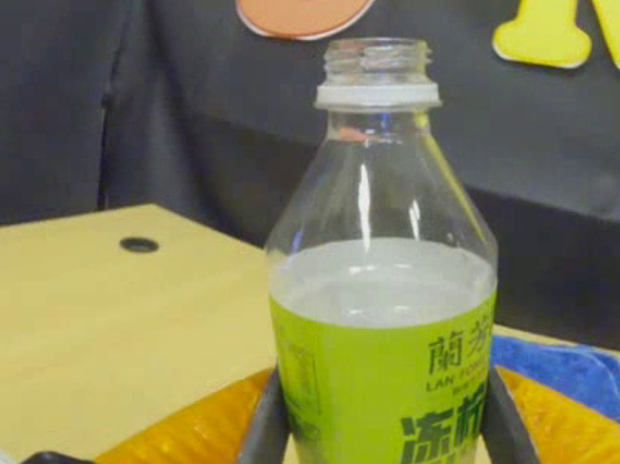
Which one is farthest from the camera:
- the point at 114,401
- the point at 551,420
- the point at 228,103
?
the point at 228,103

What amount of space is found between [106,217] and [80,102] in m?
0.321

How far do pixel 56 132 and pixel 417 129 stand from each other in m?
1.007

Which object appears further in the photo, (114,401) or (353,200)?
(114,401)

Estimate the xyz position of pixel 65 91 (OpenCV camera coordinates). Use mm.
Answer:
(-526, -304, 908)

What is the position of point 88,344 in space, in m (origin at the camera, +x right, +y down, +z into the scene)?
(-0.226, 0.135, 0.455)

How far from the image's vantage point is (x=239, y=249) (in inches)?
30.89

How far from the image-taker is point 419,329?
104 millimetres

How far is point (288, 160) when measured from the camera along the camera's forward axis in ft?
2.419

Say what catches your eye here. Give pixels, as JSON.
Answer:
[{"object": "water bottle", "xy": [383, 361]}]

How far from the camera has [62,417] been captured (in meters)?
0.344

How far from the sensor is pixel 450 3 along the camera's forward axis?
545 mm

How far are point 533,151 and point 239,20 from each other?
0.583m

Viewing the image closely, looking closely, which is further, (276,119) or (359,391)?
(276,119)

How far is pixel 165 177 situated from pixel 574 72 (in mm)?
769

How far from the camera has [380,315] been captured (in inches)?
4.15

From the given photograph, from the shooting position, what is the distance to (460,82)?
54.8 centimetres

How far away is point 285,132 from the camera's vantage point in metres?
0.734
